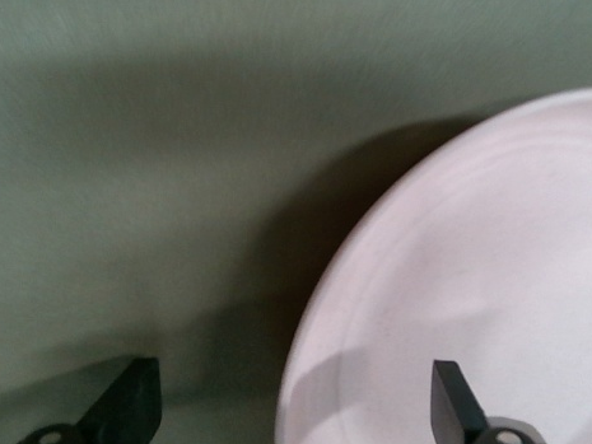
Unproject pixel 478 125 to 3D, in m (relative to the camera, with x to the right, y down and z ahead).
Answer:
(0.057, -0.030, 0.150)

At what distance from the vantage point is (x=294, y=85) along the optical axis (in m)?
0.145

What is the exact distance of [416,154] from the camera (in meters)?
0.162

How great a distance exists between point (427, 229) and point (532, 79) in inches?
2.57

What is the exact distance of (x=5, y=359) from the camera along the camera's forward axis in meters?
0.144

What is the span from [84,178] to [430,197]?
0.104 m

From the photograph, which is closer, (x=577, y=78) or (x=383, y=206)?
(x=383, y=206)

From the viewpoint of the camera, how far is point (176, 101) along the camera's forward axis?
13.8 cm

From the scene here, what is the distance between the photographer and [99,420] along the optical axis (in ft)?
0.399

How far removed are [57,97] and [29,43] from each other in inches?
0.56

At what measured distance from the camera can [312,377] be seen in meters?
0.158

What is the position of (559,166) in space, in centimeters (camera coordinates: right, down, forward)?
(9.5, -2.0, 17.1)

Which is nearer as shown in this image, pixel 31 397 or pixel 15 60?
pixel 15 60

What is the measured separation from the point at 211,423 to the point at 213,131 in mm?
95

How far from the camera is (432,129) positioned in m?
0.161

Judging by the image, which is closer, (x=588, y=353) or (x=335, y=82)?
(x=335, y=82)

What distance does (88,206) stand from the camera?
139 mm
